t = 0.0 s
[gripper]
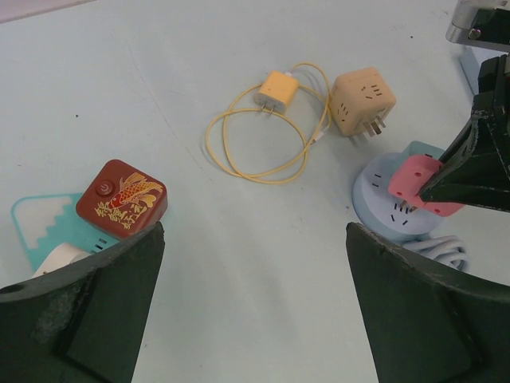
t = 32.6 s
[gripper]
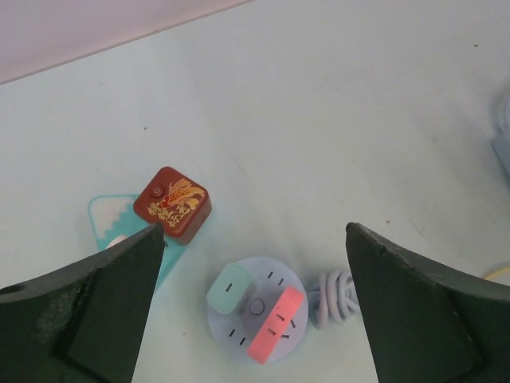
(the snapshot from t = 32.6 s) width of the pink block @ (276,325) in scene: 1.7 centimetres.
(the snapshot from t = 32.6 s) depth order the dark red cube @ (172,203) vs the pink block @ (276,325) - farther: The dark red cube.
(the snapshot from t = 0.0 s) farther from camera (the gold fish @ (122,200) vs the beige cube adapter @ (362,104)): The beige cube adapter.
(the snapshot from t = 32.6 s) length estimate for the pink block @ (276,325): 6.2 centimetres.
